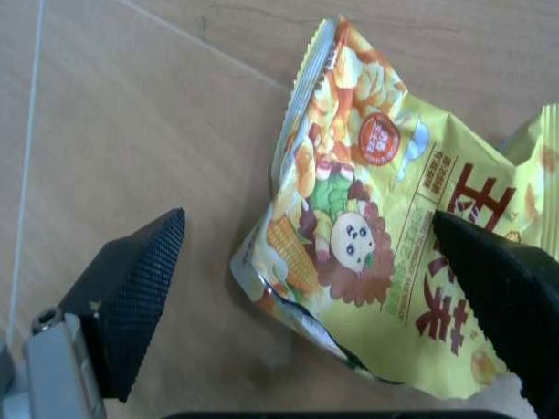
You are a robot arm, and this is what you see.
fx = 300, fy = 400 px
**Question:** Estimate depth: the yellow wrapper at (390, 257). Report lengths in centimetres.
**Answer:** 11.6 cm

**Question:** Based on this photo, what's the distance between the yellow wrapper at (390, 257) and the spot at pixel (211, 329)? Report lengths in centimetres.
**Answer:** 7.9 cm

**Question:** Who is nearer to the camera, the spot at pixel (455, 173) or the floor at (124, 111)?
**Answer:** The spot at pixel (455, 173)

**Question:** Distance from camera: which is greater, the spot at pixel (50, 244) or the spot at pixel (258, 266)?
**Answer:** The spot at pixel (50, 244)

